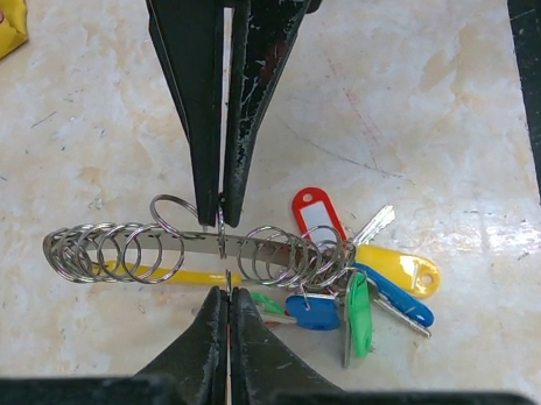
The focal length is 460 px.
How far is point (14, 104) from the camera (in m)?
0.381
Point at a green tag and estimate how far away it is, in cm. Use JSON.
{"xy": [358, 306], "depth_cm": 20.8}
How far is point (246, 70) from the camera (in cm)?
11.9
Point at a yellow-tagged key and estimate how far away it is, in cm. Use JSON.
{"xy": [415, 274], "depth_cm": 23.4}
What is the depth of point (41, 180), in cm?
34.2
